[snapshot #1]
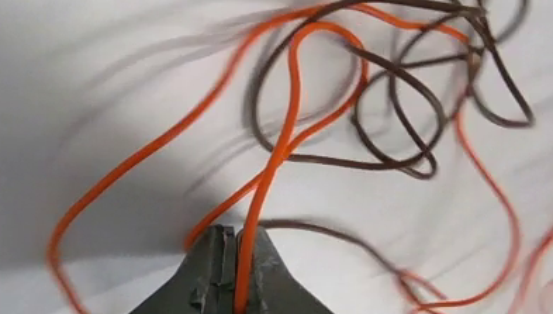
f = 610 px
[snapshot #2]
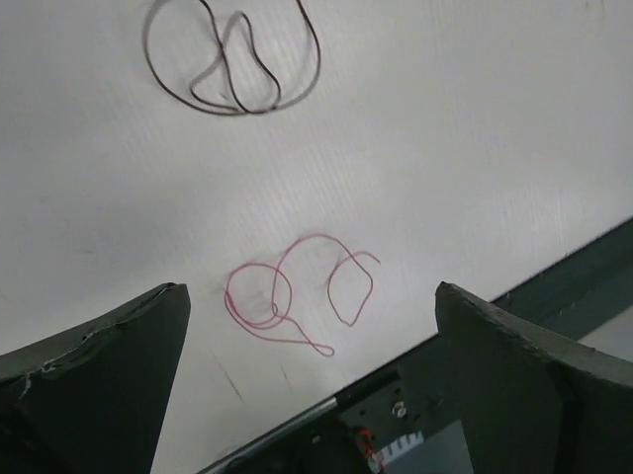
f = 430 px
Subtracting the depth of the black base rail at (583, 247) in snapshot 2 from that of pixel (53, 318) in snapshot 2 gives -0.167 m.
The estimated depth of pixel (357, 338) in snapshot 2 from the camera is 0.386 m.
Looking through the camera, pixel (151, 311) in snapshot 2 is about 0.115 m away.
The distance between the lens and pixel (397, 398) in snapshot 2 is 0.424 m.
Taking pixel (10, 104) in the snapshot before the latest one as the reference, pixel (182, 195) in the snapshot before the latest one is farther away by 0.036 m.
